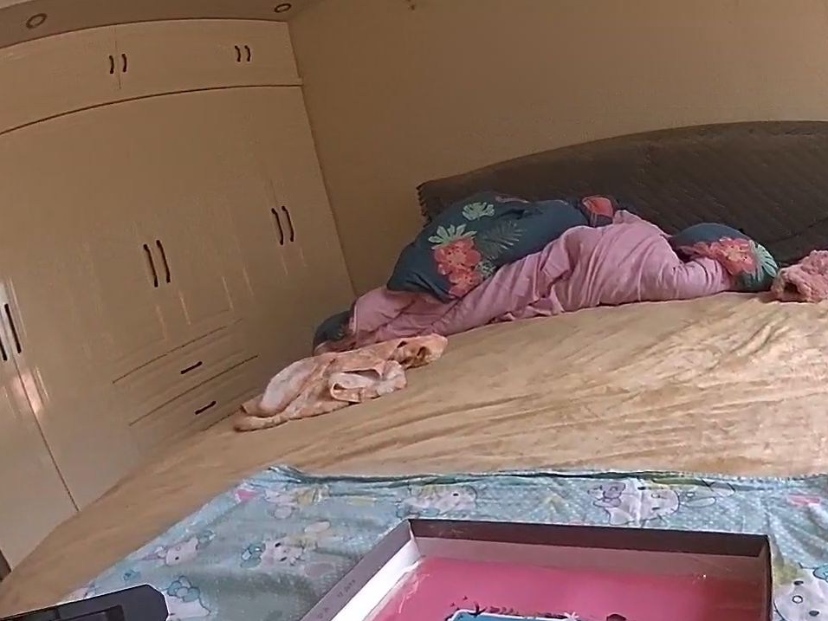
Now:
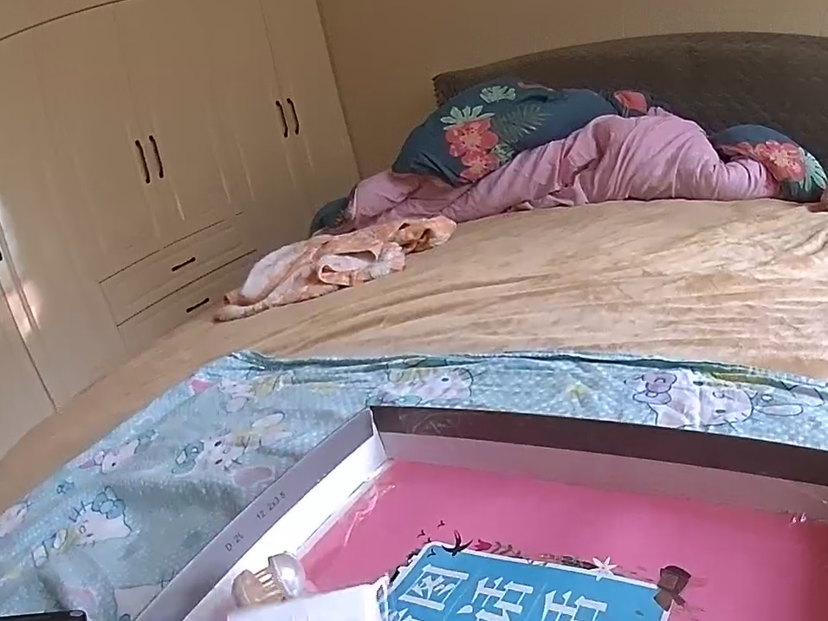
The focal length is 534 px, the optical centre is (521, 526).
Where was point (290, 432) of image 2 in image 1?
[340, 537]
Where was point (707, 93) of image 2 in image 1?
[666, 190]
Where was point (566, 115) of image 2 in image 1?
[540, 229]
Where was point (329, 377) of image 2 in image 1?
[361, 491]
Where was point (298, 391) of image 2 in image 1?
[337, 503]
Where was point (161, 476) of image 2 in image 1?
[233, 569]
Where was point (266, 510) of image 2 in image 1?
[343, 594]
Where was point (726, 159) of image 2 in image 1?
[685, 259]
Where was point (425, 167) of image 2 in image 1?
[417, 285]
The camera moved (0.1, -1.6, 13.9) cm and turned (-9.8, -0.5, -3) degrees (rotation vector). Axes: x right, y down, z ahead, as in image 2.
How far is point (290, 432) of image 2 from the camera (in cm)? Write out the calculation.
Match in image 1: (340, 537)
Lens distortion: too large to triangulate
Depth by eye: about 38.2 cm
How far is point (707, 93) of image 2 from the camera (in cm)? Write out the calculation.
Match in image 1: (666, 190)
Lens distortion: too large to triangulate
Depth by eye: about 127.0 cm
